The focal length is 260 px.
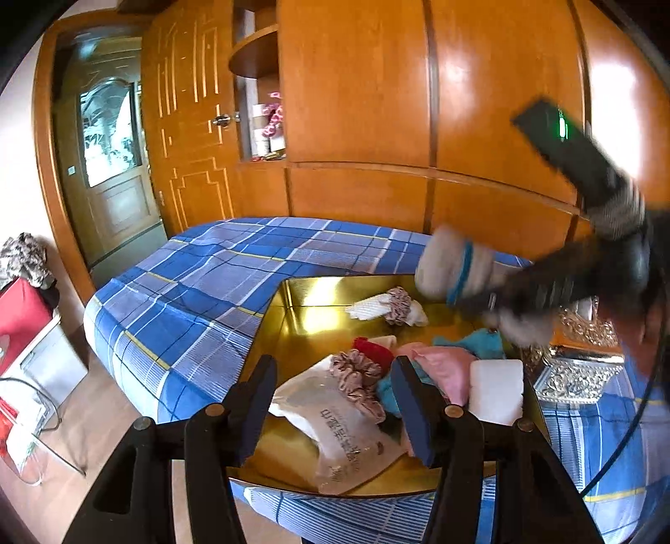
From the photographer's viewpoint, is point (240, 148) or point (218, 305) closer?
point (218, 305)

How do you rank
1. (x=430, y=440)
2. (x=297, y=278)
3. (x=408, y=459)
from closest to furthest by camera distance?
(x=430, y=440) → (x=408, y=459) → (x=297, y=278)

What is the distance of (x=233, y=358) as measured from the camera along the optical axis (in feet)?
0.989

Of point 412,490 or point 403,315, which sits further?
point 403,315

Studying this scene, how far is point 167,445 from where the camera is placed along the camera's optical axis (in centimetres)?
6.0

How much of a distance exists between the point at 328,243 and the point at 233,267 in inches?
8.22

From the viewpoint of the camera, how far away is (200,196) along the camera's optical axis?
4.343 ft

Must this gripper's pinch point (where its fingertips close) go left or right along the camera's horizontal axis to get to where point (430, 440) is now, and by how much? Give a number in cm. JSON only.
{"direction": "right", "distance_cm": 3.1}

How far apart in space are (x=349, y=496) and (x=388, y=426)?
9.3 centimetres

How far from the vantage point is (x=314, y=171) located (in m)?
0.624

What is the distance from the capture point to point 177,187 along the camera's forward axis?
1363 mm

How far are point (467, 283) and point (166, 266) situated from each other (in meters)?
0.624

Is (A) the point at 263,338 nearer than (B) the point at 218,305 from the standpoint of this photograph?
Yes

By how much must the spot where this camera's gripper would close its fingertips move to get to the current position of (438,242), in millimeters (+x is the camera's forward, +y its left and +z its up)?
(48, -79, 72)

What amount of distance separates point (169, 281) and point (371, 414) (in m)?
0.487

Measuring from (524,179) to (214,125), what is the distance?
1363 mm

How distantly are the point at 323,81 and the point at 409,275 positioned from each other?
51.9 centimetres

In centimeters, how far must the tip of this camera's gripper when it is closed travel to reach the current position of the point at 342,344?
19.5

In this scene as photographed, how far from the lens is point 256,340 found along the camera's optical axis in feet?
0.874

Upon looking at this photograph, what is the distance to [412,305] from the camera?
32.7 centimetres

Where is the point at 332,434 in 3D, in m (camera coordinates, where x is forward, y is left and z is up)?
(0.175, 0.000, -0.109)

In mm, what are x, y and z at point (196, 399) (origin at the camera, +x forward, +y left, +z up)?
(252, 160, -126)

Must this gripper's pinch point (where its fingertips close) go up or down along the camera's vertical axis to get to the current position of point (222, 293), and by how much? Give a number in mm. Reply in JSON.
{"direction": "up", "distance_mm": 33}

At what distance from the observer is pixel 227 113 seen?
0.977m

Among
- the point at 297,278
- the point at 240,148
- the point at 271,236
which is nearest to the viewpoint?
the point at 297,278

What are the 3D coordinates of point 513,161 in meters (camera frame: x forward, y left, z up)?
(0.402, -0.390, 0.283)

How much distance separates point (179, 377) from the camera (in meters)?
0.274
